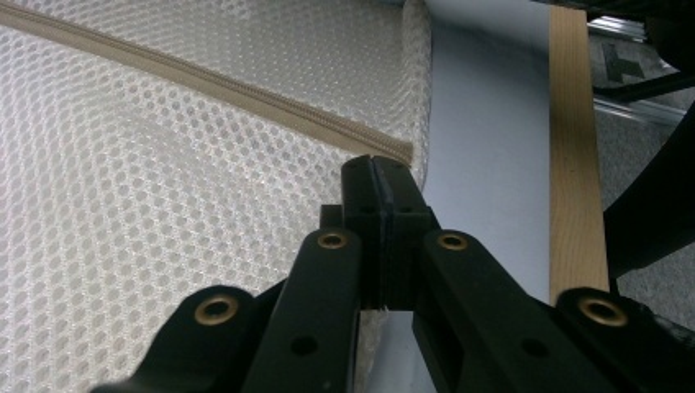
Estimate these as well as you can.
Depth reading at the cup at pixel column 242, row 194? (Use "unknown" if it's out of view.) unknown
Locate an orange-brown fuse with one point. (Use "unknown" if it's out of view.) unknown
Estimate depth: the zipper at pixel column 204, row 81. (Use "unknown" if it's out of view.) 12.2 centimeters.
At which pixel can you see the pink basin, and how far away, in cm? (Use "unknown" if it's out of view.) unknown
